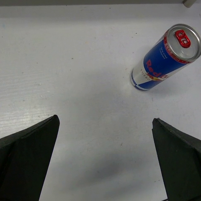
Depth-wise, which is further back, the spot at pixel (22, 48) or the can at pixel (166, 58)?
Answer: The spot at pixel (22, 48)
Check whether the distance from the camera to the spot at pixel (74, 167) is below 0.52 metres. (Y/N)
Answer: Y
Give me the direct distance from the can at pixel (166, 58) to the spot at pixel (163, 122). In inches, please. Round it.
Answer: About 4 inches
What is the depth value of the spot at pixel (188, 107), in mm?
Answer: About 329 millimetres
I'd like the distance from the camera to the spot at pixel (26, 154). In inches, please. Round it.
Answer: About 4 inches
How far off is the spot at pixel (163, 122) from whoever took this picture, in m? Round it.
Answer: About 0.13 metres
